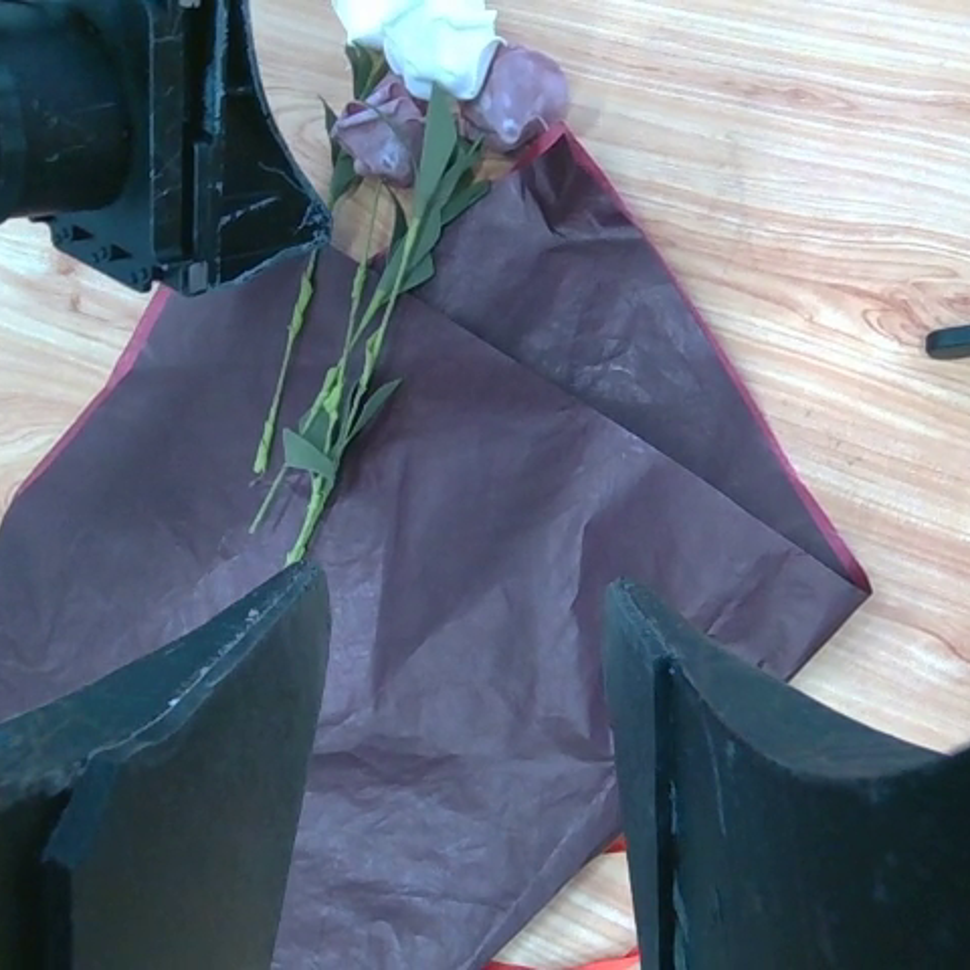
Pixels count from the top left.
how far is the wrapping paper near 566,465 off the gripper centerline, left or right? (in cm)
right by 3.0 centimetres

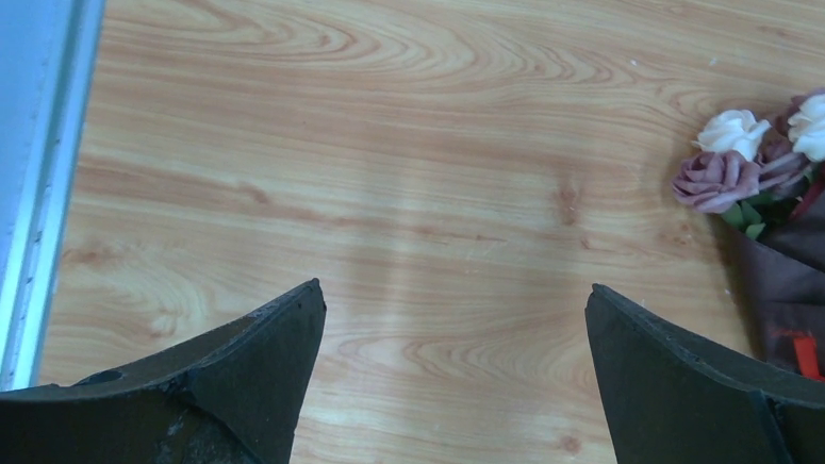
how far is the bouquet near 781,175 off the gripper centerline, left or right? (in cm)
right by 21.5 centimetres

